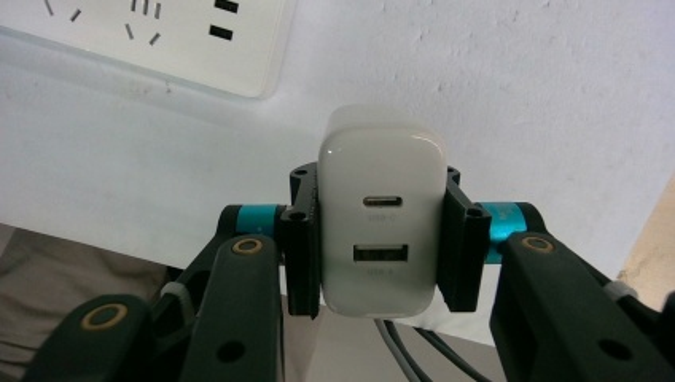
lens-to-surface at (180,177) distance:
232 mm
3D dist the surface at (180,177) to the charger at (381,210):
182 mm
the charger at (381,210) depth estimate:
93 mm
